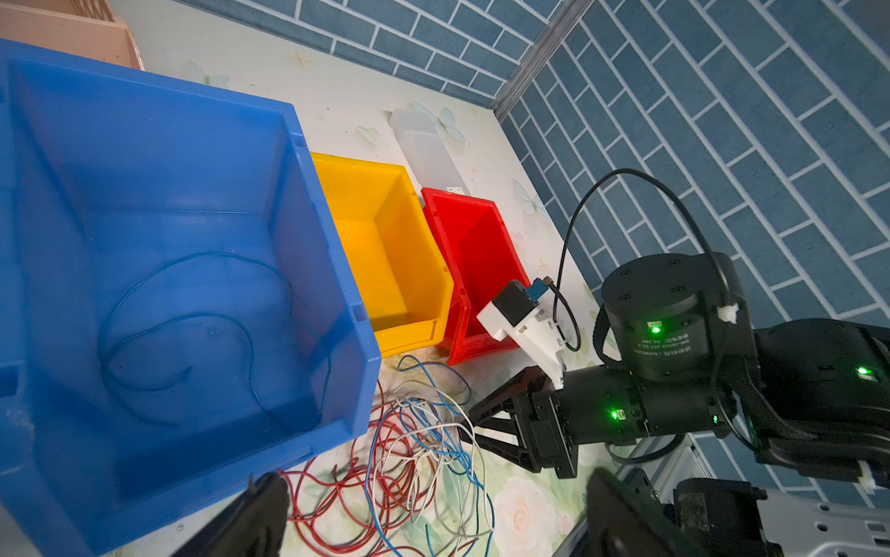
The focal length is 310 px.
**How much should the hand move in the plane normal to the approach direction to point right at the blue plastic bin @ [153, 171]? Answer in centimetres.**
In the gripper's own frame, pointing the fingers straight at the blue plastic bin @ [153, 171] calls for a shift of 20.7 centimetres to the left and 6.3 centimetres up.

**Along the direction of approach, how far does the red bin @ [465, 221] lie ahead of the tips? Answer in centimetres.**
That'd be 34.9 centimetres.

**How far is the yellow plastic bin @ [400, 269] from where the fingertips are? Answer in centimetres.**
27.5 centimetres, roughly.

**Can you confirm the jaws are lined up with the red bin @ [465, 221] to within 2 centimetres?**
no

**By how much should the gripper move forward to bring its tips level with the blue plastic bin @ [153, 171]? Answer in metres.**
Approximately 0.182 metres.

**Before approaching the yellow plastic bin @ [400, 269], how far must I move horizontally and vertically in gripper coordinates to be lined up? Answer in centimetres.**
Shift 4.0 centimetres to the left and 4.6 centimetres down.

